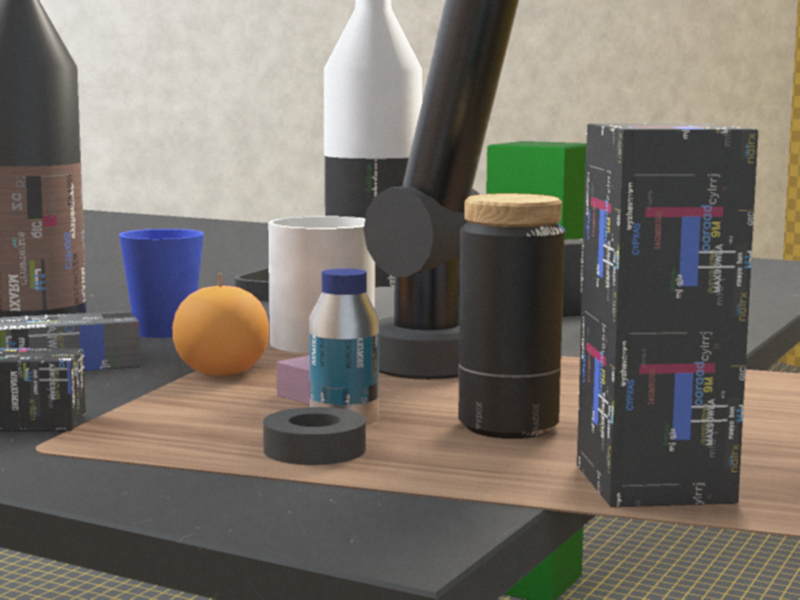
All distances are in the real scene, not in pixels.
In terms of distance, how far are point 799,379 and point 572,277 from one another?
296 millimetres

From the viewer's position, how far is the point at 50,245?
1034mm

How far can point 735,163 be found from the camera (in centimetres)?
66.5

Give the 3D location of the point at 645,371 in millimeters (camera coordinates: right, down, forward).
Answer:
(129, 38, 680)

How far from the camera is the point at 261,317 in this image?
973 millimetres

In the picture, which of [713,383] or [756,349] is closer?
[713,383]

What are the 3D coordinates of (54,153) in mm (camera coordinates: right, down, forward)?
(-274, -116, 1026)

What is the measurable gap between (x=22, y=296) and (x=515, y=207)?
44.7cm

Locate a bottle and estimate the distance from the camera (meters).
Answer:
[344, 345], 0.835 meters

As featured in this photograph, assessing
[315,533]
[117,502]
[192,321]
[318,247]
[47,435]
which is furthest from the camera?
[318,247]

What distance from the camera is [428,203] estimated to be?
955mm

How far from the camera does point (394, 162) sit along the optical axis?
3.749 feet

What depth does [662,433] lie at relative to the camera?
68.7 cm

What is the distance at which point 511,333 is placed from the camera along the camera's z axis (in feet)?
2.630

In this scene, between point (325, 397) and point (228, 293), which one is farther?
point (228, 293)

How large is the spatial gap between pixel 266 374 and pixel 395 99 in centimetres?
29.0

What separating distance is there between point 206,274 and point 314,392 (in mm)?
659

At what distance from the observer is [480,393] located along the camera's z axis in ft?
2.676
